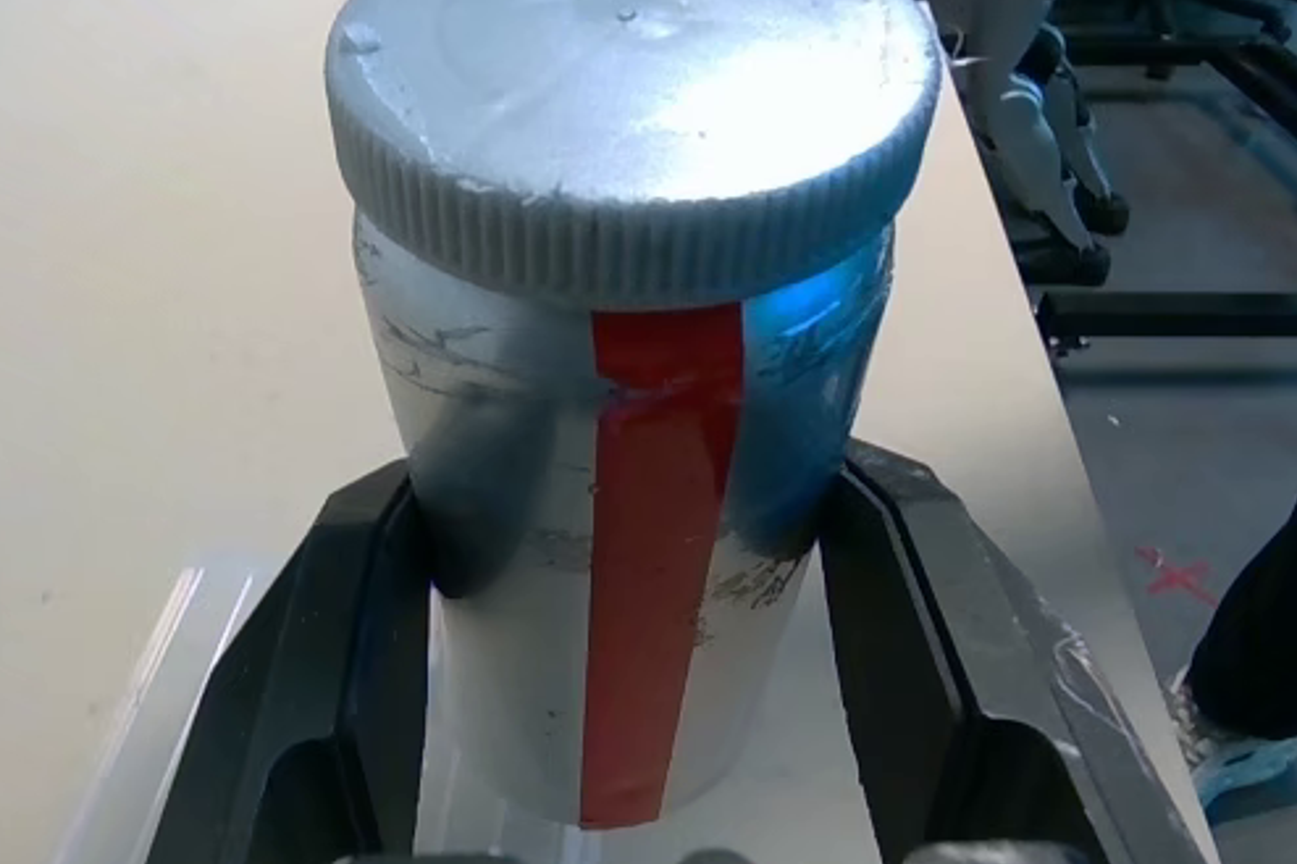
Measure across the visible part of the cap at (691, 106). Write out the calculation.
Physical size ≈ 4.8 cm
Edges: (332, 106), (933, 106)
Apparent size = 933 - 332 = 601 px
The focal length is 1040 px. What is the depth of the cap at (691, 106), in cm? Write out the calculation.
Distance = focal length × physical size / apparent size = 1040 × 4.8 / 601 = 8.3 cm
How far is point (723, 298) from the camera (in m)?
0.080
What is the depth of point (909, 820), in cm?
8.9
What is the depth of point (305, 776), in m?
0.083
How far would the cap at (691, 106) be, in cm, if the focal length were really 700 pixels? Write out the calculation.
Distance = focal length × physical size / apparent size = 700 × 4.8 / 601 = 5.6 cm
